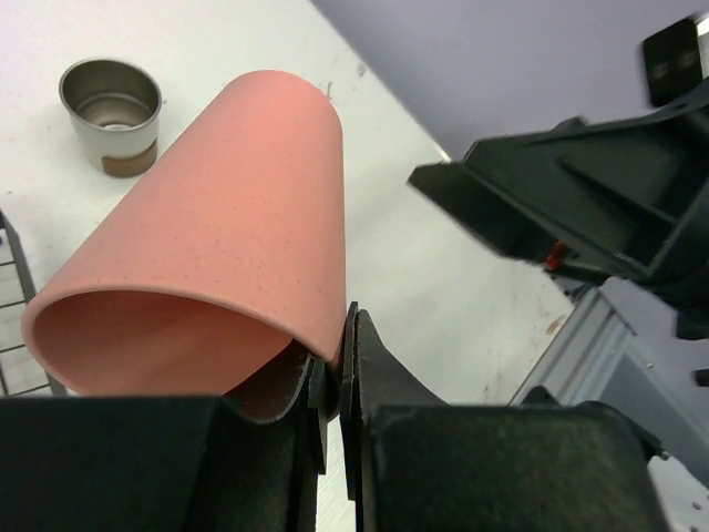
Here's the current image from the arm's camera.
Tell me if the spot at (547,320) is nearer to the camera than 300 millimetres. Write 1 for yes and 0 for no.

0

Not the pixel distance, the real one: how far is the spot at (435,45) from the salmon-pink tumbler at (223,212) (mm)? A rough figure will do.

571 millimetres

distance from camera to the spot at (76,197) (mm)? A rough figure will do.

404 millimetres

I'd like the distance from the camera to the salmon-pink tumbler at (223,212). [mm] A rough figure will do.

108 millimetres

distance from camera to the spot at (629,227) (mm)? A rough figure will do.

172 millimetres

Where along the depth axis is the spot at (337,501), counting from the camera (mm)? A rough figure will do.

394 millimetres

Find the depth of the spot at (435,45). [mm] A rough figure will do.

582 millimetres

